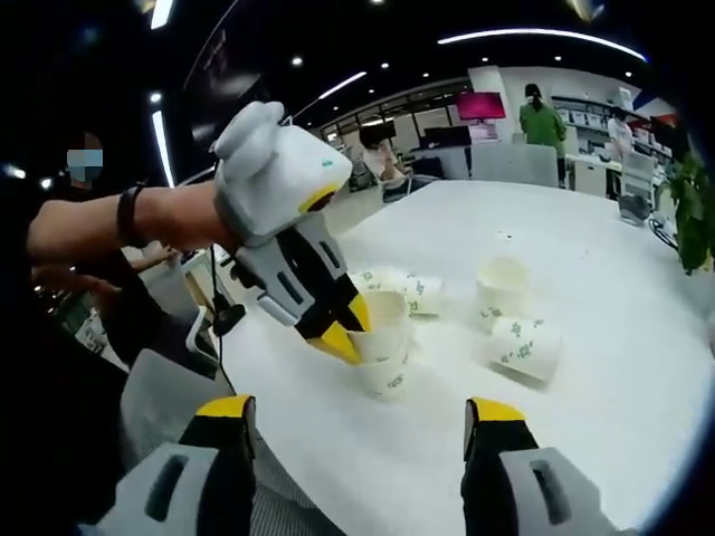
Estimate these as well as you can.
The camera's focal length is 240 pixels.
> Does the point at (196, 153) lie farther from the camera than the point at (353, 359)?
yes
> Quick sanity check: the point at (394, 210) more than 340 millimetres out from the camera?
yes
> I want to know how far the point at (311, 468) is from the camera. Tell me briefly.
It's about 196 millimetres away.
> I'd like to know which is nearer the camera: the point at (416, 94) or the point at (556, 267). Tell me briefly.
It looks like the point at (556, 267) is nearer.
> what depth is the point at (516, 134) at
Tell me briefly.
2892 millimetres.
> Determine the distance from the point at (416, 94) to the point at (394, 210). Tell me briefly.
I get 5052 millimetres.
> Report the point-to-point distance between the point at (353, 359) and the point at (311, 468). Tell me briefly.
Around 142 millimetres.
